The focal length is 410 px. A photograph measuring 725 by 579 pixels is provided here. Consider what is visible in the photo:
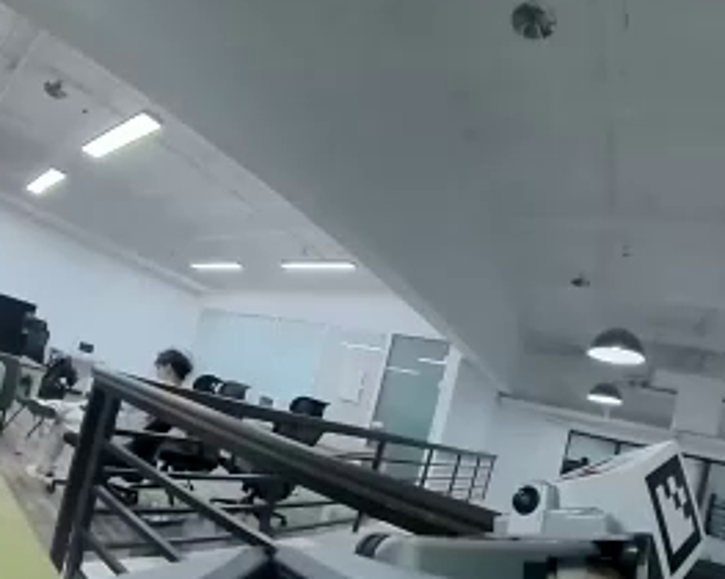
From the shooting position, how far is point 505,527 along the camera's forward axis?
227 millimetres

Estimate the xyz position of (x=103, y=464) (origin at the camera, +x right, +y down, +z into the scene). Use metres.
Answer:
(-0.914, 0.622, 1.207)

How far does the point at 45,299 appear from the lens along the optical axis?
490.9 cm

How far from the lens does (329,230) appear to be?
2.652 m

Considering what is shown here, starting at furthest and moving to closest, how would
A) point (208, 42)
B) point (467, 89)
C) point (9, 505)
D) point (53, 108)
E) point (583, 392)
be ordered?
point (583, 392), point (53, 108), point (467, 89), point (208, 42), point (9, 505)

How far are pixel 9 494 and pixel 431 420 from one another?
5016 mm

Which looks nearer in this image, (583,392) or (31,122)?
(31,122)

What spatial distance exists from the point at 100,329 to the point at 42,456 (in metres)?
3.485

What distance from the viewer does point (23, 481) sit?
1987mm

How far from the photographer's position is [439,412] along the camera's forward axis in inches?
201.99

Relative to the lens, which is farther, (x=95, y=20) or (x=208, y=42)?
(x=208, y=42)

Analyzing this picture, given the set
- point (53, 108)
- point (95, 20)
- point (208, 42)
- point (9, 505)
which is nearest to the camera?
point (9, 505)

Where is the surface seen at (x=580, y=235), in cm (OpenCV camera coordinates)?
(182.3, -47.1, 344.7)

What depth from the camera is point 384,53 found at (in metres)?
1.919

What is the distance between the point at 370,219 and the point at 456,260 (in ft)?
3.424

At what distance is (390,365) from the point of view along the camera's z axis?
558.1 centimetres

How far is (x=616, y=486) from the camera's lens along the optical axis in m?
0.198

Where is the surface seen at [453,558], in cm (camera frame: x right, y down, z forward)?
(4.2, 10.8, 15.1)

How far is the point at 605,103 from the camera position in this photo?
2.222 m

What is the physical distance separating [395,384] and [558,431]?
11.353ft

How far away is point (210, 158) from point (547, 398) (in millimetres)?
6474

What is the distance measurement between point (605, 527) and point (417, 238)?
2906 mm
